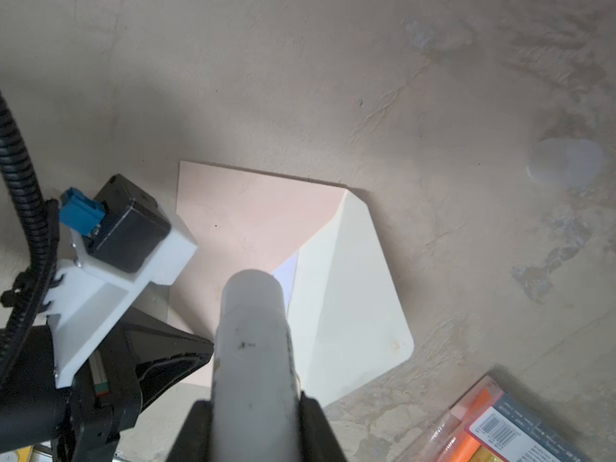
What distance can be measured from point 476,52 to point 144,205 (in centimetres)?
20.9

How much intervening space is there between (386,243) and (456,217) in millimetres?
48

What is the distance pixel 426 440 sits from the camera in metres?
0.285

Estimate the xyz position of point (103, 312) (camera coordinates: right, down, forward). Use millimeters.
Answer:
(-96, 36, 145)

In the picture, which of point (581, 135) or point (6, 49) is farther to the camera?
point (581, 135)

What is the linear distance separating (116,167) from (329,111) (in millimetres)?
145

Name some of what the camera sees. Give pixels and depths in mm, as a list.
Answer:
- white stick (253, 330): 97 mm

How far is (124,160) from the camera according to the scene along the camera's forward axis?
0.212m

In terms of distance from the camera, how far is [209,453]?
0.250 ft

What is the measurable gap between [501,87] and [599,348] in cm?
19.0

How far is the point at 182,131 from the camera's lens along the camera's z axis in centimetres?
21.2

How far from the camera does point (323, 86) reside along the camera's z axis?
0.707 feet

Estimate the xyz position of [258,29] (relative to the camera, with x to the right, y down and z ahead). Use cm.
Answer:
(-3.1, -11.5, 20.3)

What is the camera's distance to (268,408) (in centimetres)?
8.1

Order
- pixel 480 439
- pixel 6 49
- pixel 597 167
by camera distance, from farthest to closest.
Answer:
pixel 480 439 → pixel 597 167 → pixel 6 49

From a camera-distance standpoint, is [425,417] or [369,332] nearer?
[369,332]

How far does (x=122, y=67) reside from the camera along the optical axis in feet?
0.652

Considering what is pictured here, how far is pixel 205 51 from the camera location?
203mm
